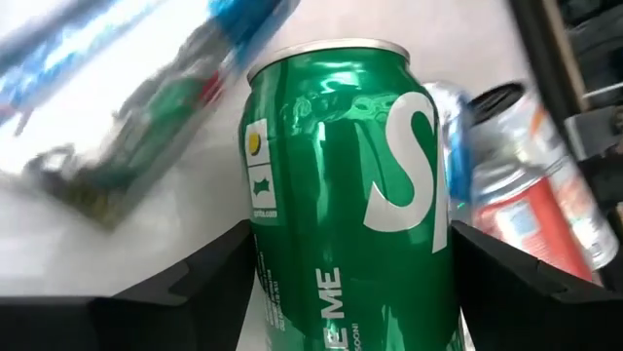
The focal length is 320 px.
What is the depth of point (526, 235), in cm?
17.0
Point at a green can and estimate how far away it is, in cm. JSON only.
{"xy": [350, 185], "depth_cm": 7.1}
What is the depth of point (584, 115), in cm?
37.6
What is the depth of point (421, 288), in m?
0.074
